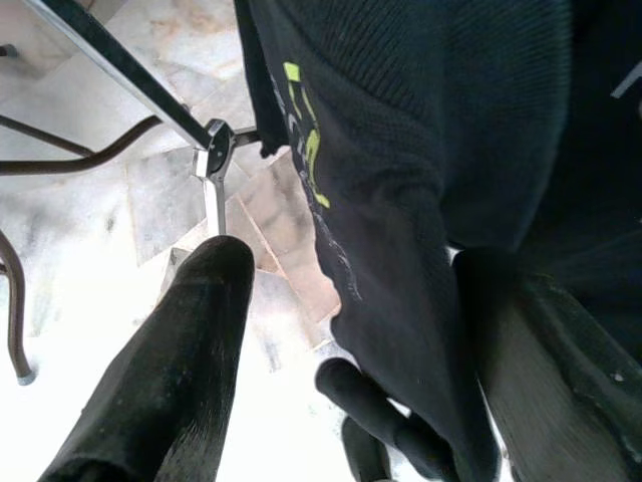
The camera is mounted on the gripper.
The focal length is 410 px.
Question: distance from camera to the black shirt at (422,151), in cm? Tell me briefly.
Answer: The black shirt at (422,151) sits 7.2cm from the camera.

Question: Along the viewing direction, how far away is point (292,259), in cm? Tell me briefly.
Answer: The estimated depth of point (292,259) from the camera is 78.5cm.

Question: distance camera point (341,460)
[cm] Tell me briefly.
Answer: The photo places point (341,460) at a depth of 68.8cm.

Question: Tell me whether point (294,442) is closer to the camera than point (383,97).
Answer: Nope

Question: Now find how far point (572,347) is from the black shirt at (422,151). [cm] Answer in a sentence.
Answer: The black shirt at (422,151) and point (572,347) sit about 3.9cm from each other.

Question: How far is it from point (341,460) over to point (181,60), in cm? Tell me briefly.
Answer: Measured point to point, point (341,460) and point (181,60) are 88.8cm apart.

Question: Tell me how far into the scene point (181,60) sits, measured from the camera. [cm] Tell me briefly.
Answer: Point (181,60) has a depth from the camera of 91.5cm.

